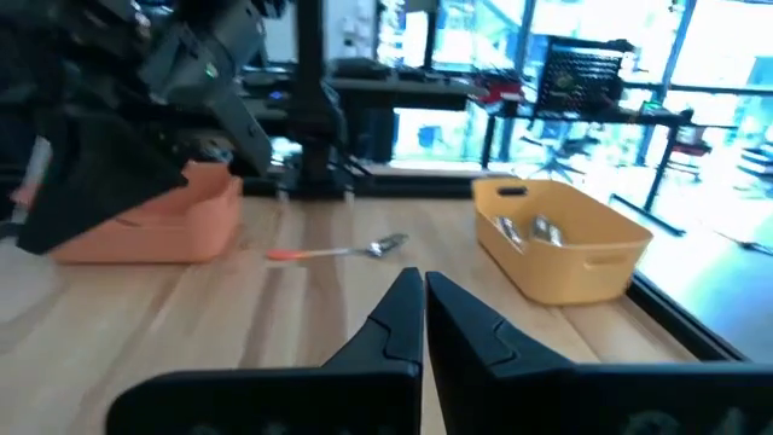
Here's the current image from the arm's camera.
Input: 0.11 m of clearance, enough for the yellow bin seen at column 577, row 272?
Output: nope
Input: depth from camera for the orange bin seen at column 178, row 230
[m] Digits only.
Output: 0.412
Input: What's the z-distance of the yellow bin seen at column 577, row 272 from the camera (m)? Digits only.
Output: 0.391
